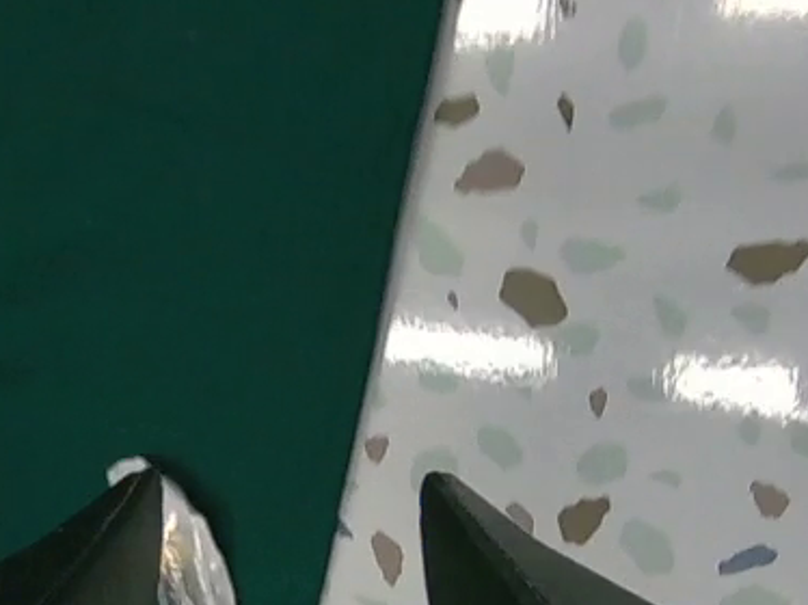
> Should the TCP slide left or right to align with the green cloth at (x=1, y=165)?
left
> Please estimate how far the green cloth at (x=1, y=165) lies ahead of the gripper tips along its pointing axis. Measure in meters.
0.214 meters
